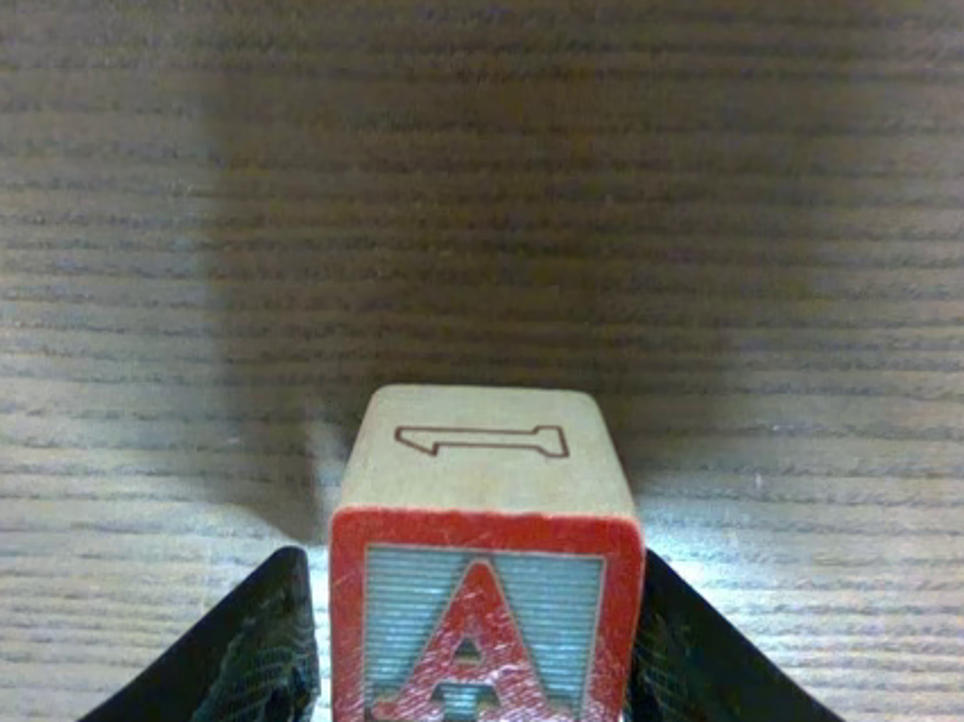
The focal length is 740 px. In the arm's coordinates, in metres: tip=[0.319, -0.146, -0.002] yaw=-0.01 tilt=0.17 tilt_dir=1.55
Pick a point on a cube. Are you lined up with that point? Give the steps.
Cube: pixel (485, 612)
Going straight down, the gripper lands at: (448, 591)
Error right in the picture ≈ 0.004 m
Error up in the picture ≈ 0.013 m, after correcting for the viewing angle (in raw pixels, the point is below the landing spot)
Picture right, in the arm's axes = (cos(yaw), sin(yaw)) = (cos(-0.01), sin(-0.01)) = (1.000, -0.010)
Picture up, in the arm's axes = (-sin(yaw), cos(yaw)) = (0.010, 1.000)
Move = error right * picture right + error up * picture up = 0.004 * (1.000, -0.010) + 0.013 * (0.010, 1.000) = (0.004, 0.013) m
Target = tip + move = (0.319, -0.146) + (0.004, 0.013) = (0.323, -0.133) m
Distance to move = sqrt(0.004^2 + 0.013^2) = 0.014 m
Lined up (within 0.02 m)? 0.014 < 0.02, so yes
